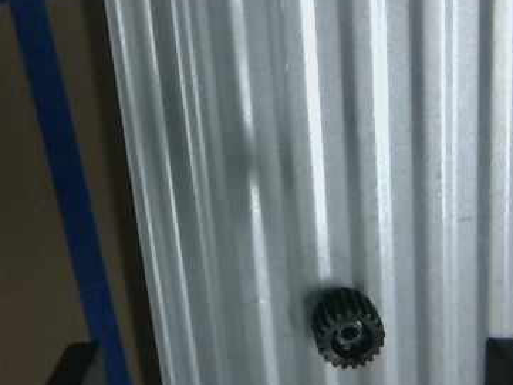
Prompt: After a vertical flip of this frame, where would the ribbed metal tray at (401, 10) appear: right or left?
Response: right

Prompt: Should the camera pan right to bring the ribbed metal tray at (401, 10) to the centre of the shot?
Response: yes

